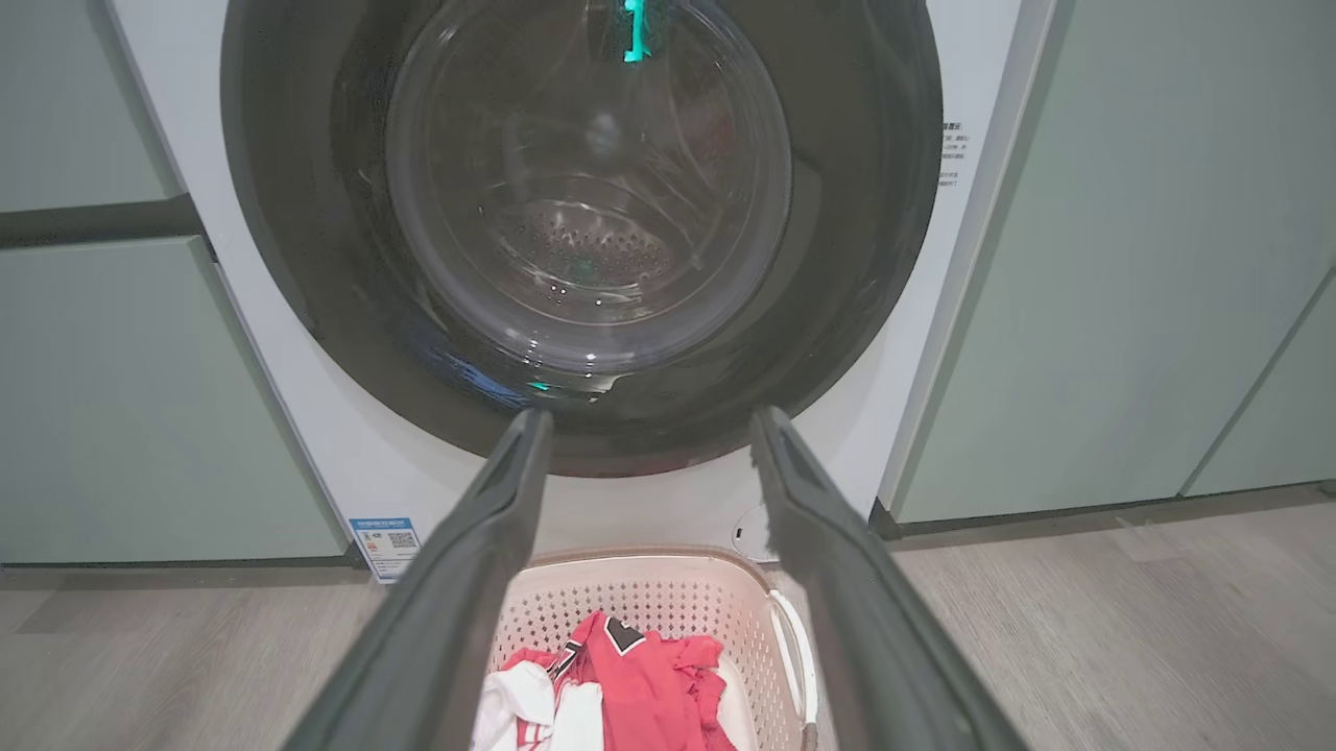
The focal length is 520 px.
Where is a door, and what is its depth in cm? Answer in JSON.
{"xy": [312, 262], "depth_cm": 37.7}
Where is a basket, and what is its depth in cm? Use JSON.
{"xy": [647, 588], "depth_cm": 55.2}
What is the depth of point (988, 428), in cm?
56.3
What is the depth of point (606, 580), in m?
0.55
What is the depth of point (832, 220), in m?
0.38
